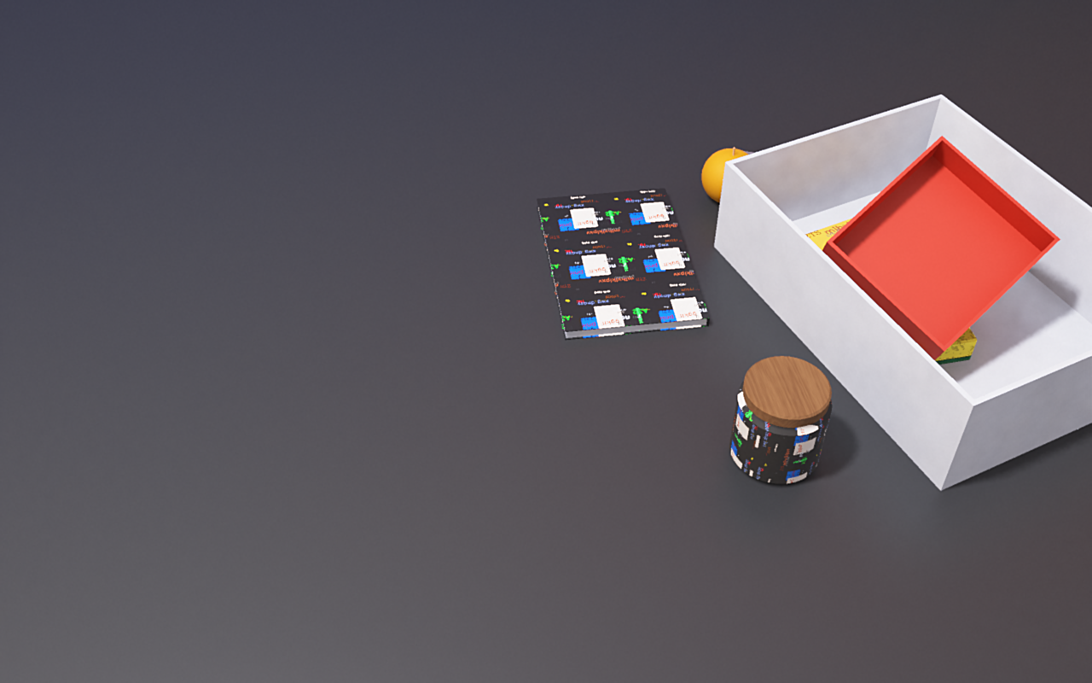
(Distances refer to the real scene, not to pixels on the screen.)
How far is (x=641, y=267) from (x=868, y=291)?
255mm

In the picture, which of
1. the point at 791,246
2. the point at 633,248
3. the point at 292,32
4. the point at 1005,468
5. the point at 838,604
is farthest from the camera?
the point at 292,32

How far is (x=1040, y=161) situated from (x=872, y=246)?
40.2cm

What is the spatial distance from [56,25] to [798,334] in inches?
46.58

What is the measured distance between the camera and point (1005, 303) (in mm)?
1296

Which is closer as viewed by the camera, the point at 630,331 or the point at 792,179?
the point at 630,331

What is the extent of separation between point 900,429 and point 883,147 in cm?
40.0

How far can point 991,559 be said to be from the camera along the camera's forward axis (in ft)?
3.475

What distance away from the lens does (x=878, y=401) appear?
3.814 feet

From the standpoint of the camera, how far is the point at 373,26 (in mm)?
1721

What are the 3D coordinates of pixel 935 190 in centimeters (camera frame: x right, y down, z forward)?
(41.4, -16.0, 124.7)

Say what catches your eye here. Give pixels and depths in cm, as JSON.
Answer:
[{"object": "jar", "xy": [781, 419], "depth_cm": 105.6}]

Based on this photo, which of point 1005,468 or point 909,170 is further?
point 909,170

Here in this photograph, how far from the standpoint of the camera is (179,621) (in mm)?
1012

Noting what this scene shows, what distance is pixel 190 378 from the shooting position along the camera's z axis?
3.990 feet

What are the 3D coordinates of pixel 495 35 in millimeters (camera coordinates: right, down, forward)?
(-74, -444, 1703)

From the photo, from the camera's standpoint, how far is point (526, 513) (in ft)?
3.591

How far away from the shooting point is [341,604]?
3.362ft
